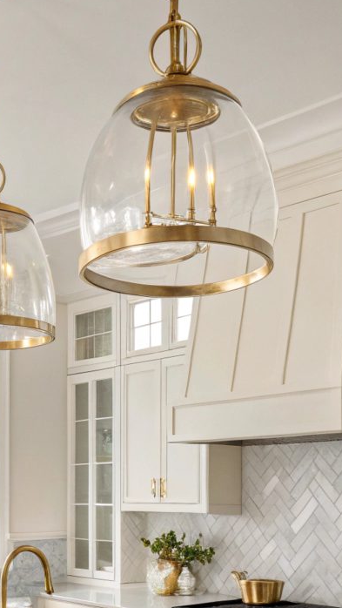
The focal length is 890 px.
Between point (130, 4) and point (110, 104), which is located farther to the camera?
point (110, 104)

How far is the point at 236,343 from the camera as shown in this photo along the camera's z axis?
4346 mm

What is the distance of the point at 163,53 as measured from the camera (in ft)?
11.0

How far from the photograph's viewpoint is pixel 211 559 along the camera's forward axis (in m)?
5.00

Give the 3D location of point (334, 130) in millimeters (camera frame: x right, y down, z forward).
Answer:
(702, -739, 4014)

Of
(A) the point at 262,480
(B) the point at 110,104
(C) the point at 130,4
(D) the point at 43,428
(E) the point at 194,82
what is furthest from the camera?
(D) the point at 43,428

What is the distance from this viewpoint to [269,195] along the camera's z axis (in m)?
1.80

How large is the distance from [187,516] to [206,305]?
57.1 inches

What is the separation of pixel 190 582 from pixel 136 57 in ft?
9.60

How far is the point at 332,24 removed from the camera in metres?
3.22

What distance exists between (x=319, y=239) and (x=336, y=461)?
1.12 metres

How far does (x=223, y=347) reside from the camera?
4.41m

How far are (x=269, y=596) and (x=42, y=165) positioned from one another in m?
2.44

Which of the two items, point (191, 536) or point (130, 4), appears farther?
point (191, 536)

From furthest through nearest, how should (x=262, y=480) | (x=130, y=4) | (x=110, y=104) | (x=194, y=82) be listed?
1. (x=262, y=480)
2. (x=110, y=104)
3. (x=130, y=4)
4. (x=194, y=82)

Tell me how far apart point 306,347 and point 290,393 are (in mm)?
218

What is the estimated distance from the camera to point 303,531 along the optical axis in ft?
14.9

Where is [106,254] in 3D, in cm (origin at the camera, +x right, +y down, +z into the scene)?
(-12, -9, 173)

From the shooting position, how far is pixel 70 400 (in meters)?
6.01

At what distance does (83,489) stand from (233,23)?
347cm

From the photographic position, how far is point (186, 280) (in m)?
1.96

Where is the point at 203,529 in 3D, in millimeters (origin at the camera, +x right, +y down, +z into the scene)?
(194, 1325, 5151)
